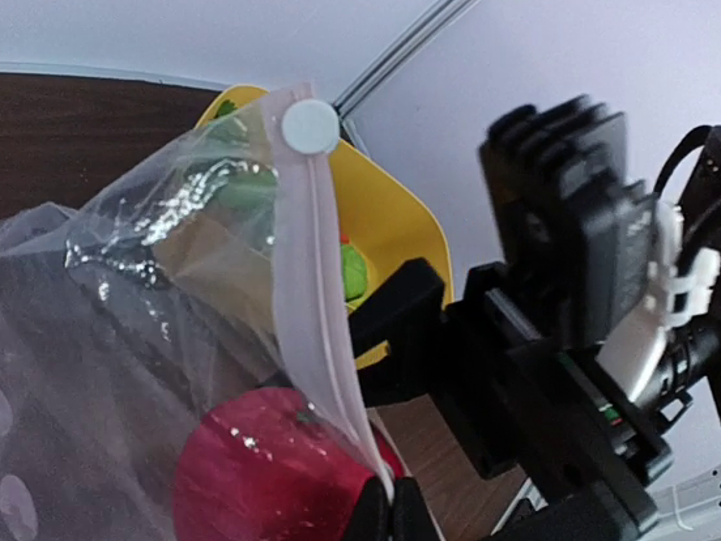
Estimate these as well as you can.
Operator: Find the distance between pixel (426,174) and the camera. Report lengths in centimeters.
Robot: 71.8 cm
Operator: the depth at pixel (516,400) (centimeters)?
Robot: 12.8 cm
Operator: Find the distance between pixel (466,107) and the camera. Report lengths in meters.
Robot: 0.658 m
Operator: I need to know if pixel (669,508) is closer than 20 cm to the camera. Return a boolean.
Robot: false
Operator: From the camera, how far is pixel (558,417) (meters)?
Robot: 0.110 m
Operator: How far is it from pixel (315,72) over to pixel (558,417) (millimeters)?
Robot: 688 mm
